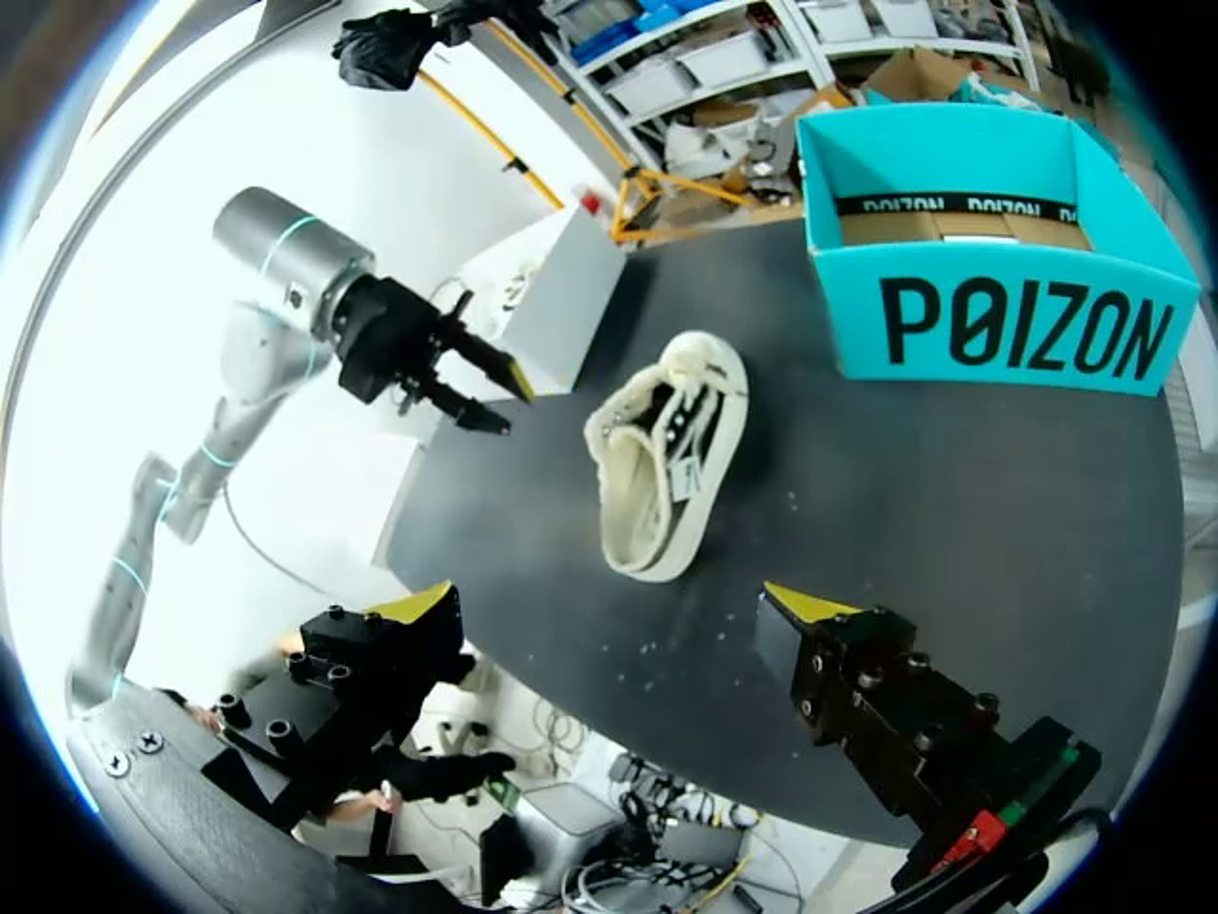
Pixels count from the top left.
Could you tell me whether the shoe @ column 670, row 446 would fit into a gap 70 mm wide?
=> No
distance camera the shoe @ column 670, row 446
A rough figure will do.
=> It's about 13 in away.
